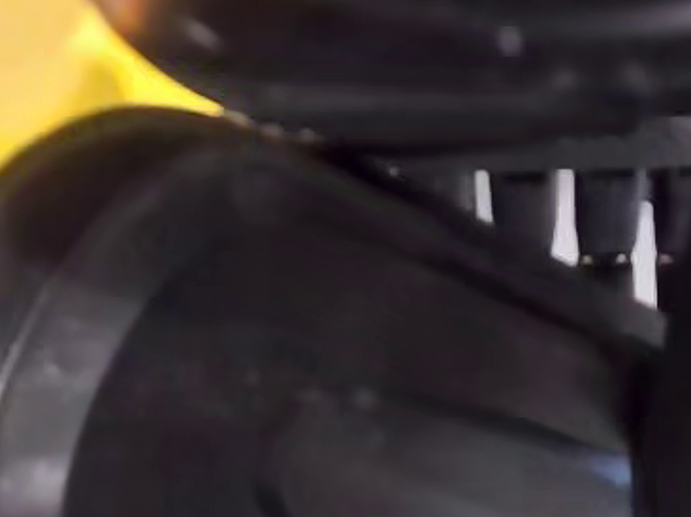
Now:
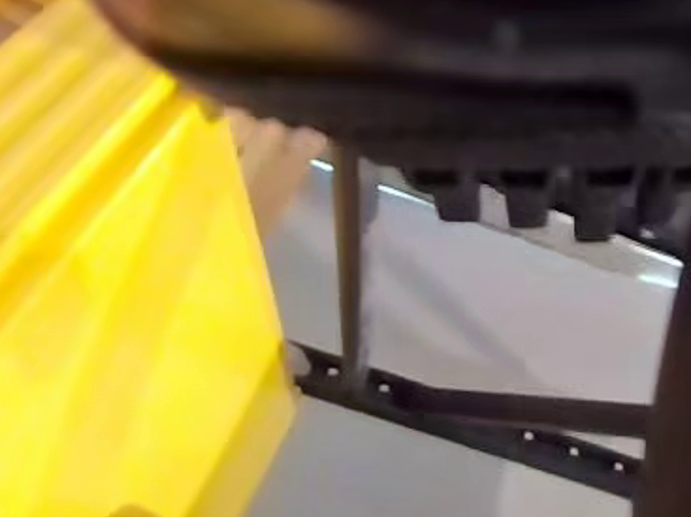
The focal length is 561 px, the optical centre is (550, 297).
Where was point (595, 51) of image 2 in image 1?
on the gripper
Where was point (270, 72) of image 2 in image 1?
on the gripper
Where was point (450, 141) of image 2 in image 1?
on the gripper
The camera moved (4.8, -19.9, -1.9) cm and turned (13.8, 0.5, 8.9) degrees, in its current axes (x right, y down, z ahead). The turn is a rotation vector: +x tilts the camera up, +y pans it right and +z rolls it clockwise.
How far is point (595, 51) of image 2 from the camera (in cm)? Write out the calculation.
Same point in image 1: it moves with the camera, so can't triangulate
Estimated depth ~ 5.1 cm
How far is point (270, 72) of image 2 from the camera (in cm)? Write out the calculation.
Same point in image 1: it moves with the camera, so can't triangulate
Estimated depth ~ 5.2 cm
